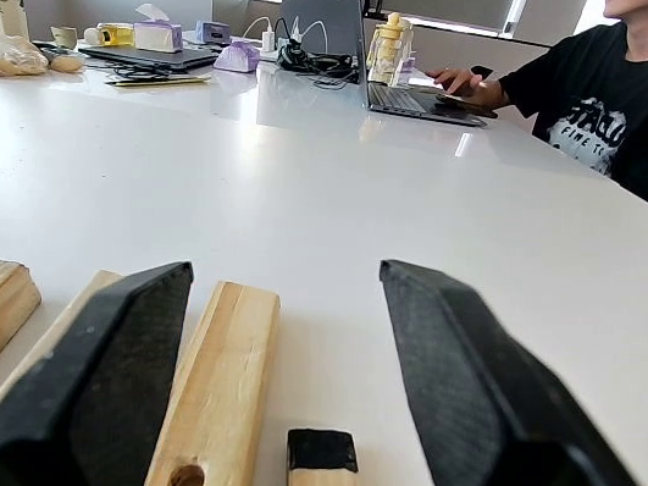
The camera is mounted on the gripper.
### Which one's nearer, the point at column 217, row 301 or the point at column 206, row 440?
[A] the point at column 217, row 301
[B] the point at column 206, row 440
B

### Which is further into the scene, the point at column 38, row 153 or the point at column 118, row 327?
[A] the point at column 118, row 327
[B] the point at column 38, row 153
B

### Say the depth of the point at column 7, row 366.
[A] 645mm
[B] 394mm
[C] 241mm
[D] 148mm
D

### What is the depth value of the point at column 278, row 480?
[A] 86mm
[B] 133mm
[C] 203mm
B

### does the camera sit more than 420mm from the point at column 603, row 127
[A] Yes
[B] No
A

